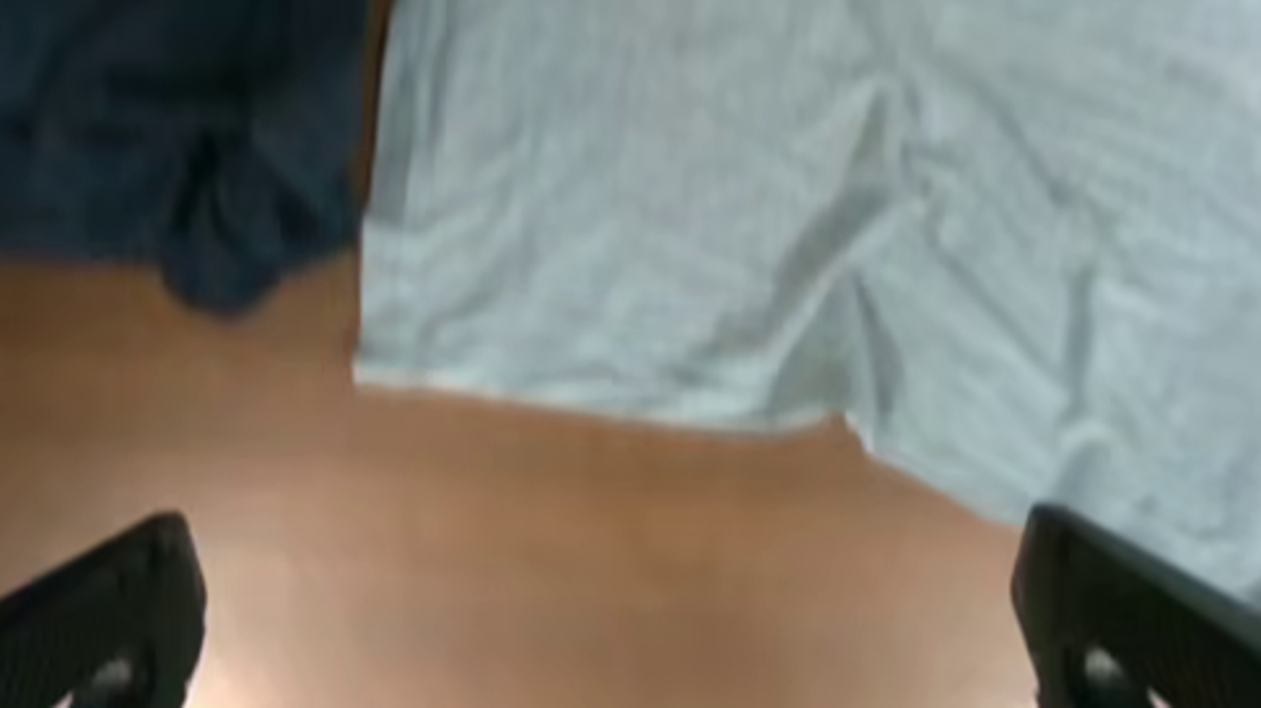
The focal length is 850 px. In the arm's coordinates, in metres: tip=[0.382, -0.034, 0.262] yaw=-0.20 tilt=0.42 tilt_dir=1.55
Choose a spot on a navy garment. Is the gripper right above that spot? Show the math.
Navy garment: pixel (68, 22)
Going straight down, the gripper lands at: (661, 307)
Offset right in the image ≈ -0.222 m
Offset up in the image ≈ 0.110 m
Image right, in the arm's axes = (cos(yaw), sin(yaw)) = (cos(-0.20), sin(-0.20)) = (0.980, -0.199)
Image up, in the arm's axes = (-sin(yaw), cos(yaw)) = (0.199, 0.980)
Move = offset right * image right + offset up * image up = -0.222 * (0.980, -0.199) + 0.110 * (0.199, 0.980) = (-0.196, 0.152) m
New position = tip + move = (0.382, -0.034) + (-0.196, 0.152) = (0.186, 0.118) m
Length of the move = sqrt((-0.196)^2 + 0.152^2) = 0.248 m
Lined up (within 0.02 m)? 0.248 >= 0.02, so no
